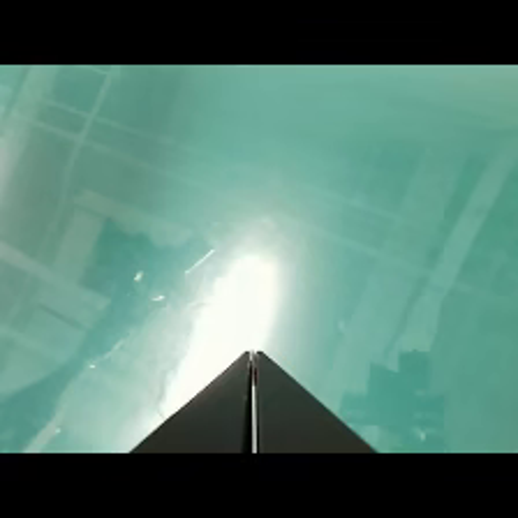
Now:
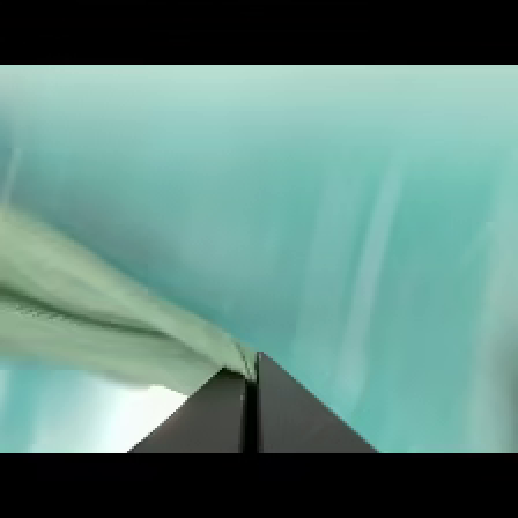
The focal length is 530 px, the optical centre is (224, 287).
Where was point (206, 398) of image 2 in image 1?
on the gripper
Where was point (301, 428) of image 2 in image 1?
on the gripper
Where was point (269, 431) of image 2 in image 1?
on the gripper
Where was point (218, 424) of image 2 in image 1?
on the gripper
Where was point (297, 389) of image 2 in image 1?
on the gripper
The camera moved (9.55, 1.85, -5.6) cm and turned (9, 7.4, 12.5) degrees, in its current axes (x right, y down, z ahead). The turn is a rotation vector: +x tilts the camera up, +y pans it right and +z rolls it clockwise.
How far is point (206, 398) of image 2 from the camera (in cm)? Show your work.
Match in image 1: it moves with the camera, so can't triangulate
Depth ≈ 13.0 cm
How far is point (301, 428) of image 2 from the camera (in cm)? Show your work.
Match in image 1: it moves with the camera, so can't triangulate
Depth ≈ 11.5 cm
